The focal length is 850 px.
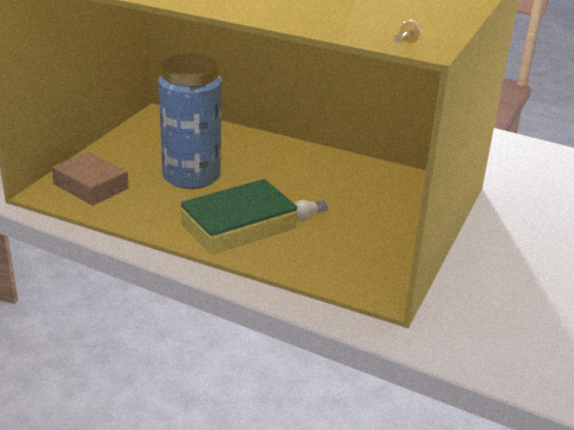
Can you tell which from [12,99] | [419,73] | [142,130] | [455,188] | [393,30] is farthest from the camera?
[142,130]

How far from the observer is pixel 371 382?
196.2cm

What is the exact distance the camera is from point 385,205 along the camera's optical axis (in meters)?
1.013

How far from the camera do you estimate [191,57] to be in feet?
3.237

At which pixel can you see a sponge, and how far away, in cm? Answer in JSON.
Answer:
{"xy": [238, 215], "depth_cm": 92.3}

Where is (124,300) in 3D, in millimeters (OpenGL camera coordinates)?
(-416, -220, -2176)

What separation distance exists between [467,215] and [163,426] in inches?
41.04

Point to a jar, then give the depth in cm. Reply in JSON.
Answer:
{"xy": [190, 120], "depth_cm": 97.1}

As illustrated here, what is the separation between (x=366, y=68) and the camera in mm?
1058

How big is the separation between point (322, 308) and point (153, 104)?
0.506 m

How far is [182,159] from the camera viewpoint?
0.998 meters

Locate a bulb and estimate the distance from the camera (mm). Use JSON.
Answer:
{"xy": [310, 209], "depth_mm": 964}

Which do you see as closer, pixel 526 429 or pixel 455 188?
pixel 526 429

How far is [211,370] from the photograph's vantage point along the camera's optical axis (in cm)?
197.2

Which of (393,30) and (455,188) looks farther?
(455,188)

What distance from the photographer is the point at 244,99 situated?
1.158 m

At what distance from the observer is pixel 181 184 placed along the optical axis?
40.04 inches

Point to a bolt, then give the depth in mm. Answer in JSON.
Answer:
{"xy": [409, 32], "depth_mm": 713}

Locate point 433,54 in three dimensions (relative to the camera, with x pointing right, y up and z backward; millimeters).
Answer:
(122, 134, -706)

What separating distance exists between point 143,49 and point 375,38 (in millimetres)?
524

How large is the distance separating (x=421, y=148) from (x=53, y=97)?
0.459m
